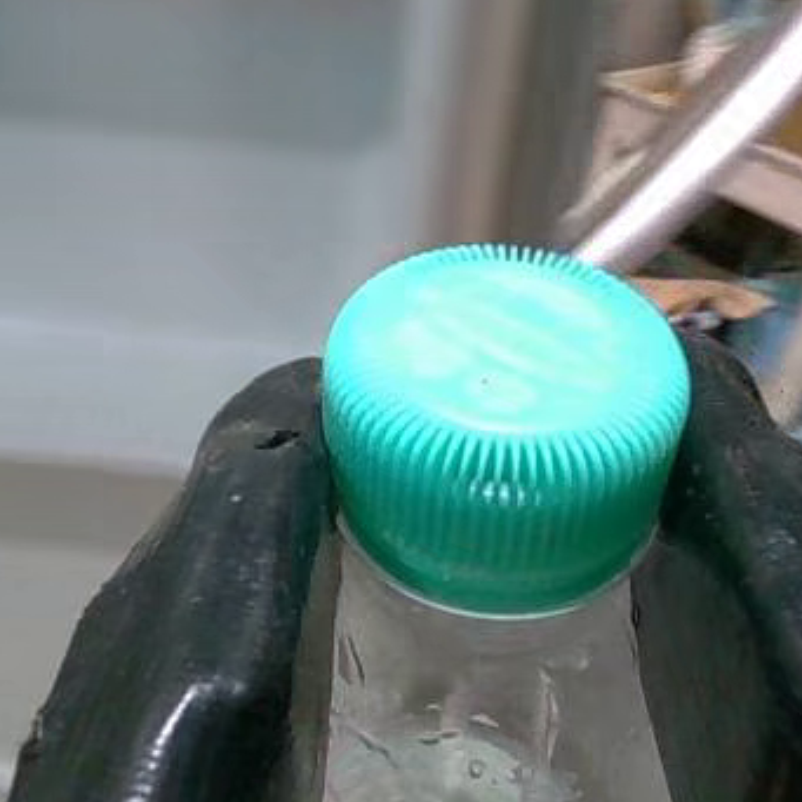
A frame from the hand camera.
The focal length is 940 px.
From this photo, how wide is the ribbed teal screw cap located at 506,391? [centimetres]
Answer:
2.9
